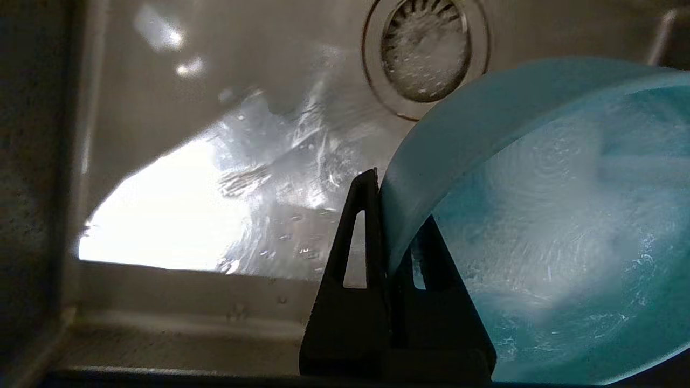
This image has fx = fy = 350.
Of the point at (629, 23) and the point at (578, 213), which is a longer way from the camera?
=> The point at (629, 23)
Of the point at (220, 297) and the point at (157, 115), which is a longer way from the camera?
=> The point at (220, 297)
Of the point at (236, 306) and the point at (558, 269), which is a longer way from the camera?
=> The point at (236, 306)
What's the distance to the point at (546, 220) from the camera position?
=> 14.7 centimetres
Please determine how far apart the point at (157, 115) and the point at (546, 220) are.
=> 24.4 centimetres
